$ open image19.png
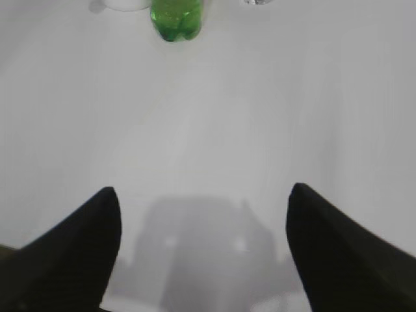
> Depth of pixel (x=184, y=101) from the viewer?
Approx. 12.6 inches.
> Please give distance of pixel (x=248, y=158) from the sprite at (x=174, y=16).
Approx. 6.8 inches.
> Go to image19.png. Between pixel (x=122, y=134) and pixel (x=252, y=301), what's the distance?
Approx. 7.1 inches.
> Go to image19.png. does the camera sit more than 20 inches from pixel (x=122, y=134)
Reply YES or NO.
NO.
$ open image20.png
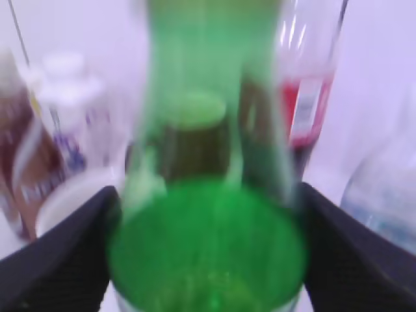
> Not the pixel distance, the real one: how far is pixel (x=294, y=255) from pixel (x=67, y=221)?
Approx. 2.6 inches.
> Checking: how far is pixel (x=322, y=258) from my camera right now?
Approx. 3.7 inches.
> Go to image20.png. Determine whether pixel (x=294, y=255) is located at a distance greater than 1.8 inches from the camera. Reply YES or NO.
YES.
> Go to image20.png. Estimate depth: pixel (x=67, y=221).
Approx. 3.6 inches.
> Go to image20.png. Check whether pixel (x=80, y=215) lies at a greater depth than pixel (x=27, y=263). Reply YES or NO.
YES.
